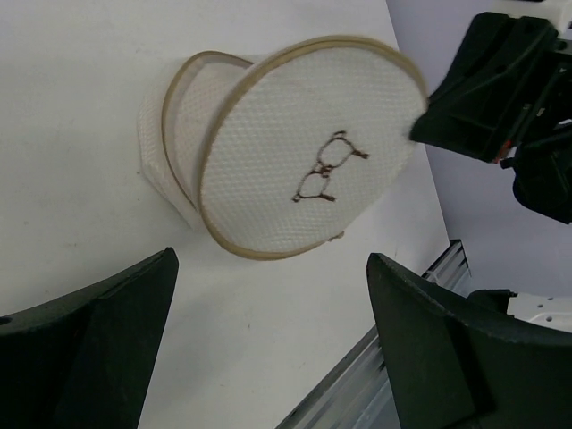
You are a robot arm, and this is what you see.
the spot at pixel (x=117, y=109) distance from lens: 284 mm
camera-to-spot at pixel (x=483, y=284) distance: 779 mm
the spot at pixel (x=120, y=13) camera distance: 296 mm
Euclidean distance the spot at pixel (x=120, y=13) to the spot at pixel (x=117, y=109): 87 mm
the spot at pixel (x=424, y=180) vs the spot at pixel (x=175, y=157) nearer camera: The spot at pixel (x=175, y=157)
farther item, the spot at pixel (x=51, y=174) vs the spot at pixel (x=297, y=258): The spot at pixel (x=297, y=258)
